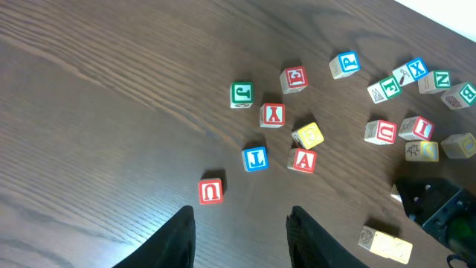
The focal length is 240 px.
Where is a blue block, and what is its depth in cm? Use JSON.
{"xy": [255, 155], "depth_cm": 33.2}
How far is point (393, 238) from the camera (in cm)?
34.2
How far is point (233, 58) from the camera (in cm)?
37.4
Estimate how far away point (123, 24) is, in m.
0.361
